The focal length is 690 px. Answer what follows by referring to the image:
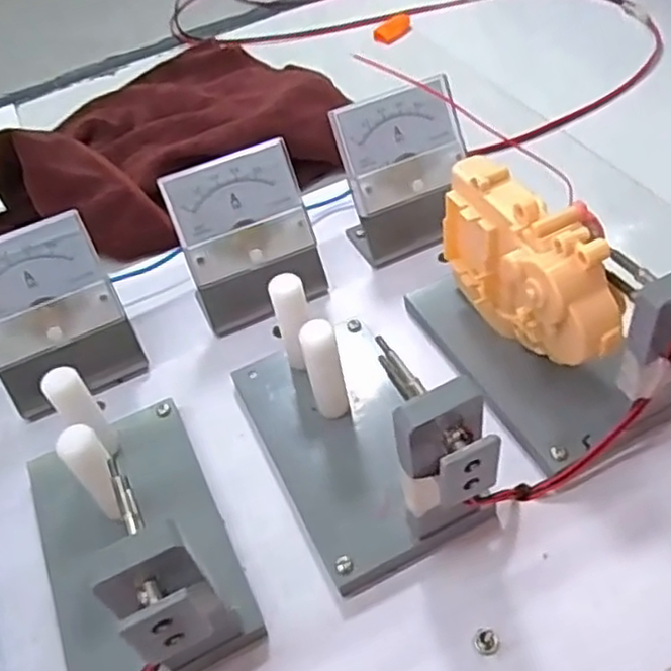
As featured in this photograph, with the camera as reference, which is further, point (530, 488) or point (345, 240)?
point (345, 240)

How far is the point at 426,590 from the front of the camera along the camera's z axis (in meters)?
0.259

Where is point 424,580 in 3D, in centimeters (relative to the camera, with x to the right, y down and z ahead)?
(3.4, 9.2, 26.1)

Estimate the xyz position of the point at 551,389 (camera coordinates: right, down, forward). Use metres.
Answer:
(0.094, 0.024, 0.302)

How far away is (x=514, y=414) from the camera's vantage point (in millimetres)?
295

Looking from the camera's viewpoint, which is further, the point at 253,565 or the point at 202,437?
the point at 202,437

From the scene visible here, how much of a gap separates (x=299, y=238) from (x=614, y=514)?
19.0cm

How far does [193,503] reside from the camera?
0.960 ft

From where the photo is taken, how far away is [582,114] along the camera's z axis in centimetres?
56.6

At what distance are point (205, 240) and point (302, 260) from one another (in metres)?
0.051

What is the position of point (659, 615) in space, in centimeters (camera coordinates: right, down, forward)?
(11.4, 9.9, 24.5)

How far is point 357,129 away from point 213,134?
19.0 centimetres

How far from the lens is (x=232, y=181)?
33.8cm

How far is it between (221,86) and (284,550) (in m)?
0.460

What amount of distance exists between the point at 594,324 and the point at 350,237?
17.4cm

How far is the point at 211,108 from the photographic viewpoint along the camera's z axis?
57.3 cm

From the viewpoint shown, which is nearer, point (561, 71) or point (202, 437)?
point (202, 437)

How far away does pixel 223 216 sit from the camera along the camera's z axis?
1.122 ft

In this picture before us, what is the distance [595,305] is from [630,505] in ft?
0.270

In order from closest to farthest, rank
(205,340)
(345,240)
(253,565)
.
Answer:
(253,565), (205,340), (345,240)

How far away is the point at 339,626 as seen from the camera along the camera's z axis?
25.4 centimetres

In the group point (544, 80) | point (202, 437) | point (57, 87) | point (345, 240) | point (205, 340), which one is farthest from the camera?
point (57, 87)

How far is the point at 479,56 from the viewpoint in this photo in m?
0.661
